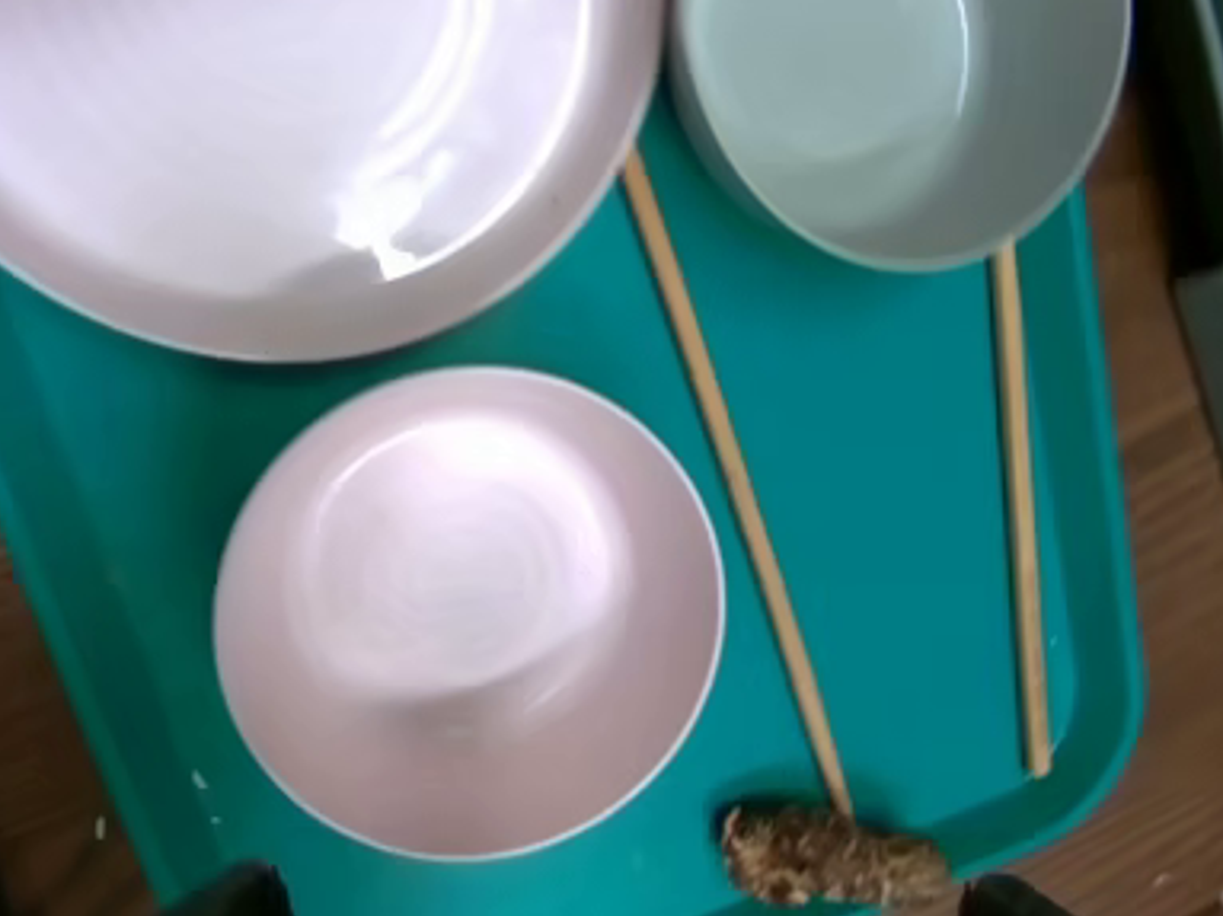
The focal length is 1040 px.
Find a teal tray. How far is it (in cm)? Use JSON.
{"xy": [126, 435], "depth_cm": 25.8}
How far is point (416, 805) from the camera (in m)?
0.259
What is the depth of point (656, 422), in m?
0.291
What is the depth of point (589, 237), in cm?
27.7
